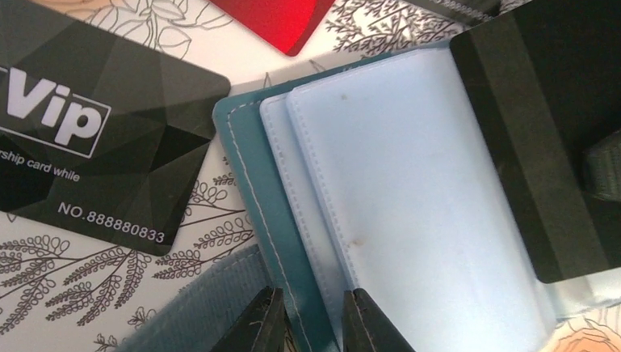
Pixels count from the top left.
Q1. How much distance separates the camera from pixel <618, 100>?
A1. 99 mm.

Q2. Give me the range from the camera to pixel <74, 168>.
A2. 91 mm.

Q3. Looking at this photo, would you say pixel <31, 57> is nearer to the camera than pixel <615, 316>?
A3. Yes.

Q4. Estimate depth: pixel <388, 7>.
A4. 118 mm.

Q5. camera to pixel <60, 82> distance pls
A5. 92 mm.

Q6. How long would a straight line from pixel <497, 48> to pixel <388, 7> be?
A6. 37 mm.

